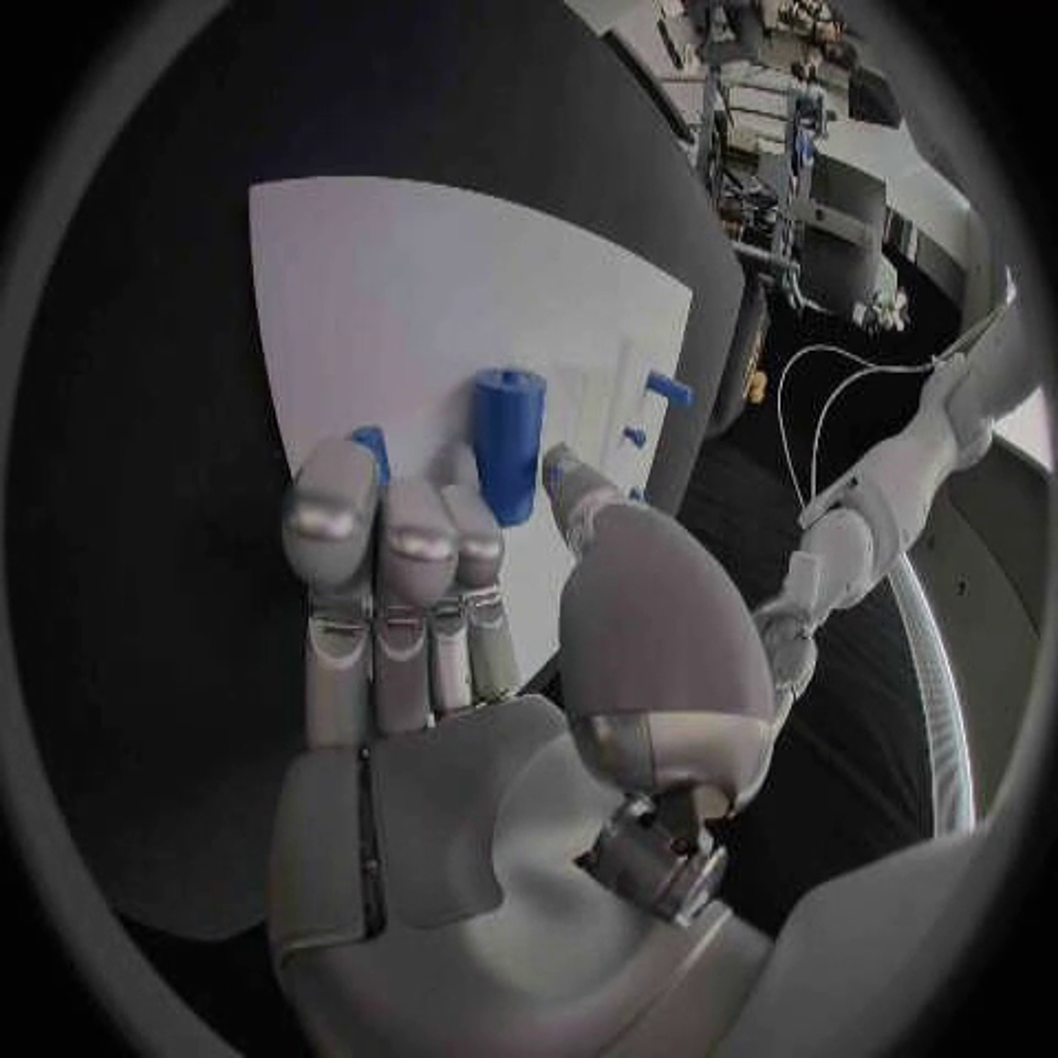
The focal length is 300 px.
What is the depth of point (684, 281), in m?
0.24
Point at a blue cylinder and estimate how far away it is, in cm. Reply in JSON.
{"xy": [508, 406], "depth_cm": 11.7}
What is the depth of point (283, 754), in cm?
12.7
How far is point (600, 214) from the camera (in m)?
0.14
